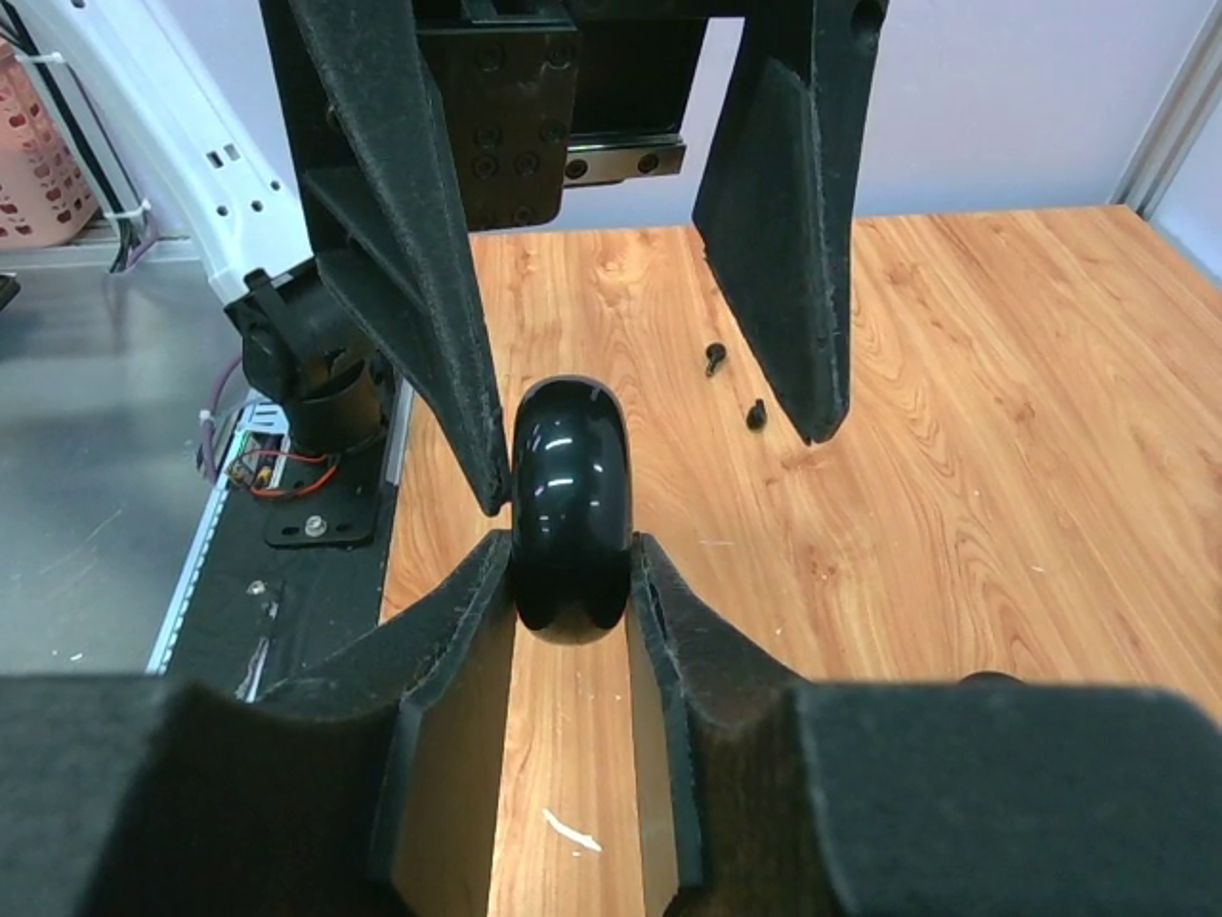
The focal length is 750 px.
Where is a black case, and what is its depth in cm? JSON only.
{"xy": [568, 490], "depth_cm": 12.0}
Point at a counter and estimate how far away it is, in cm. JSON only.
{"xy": [993, 440], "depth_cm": 53.8}
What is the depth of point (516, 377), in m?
0.59
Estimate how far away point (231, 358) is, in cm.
61.2
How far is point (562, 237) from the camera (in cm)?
73.0
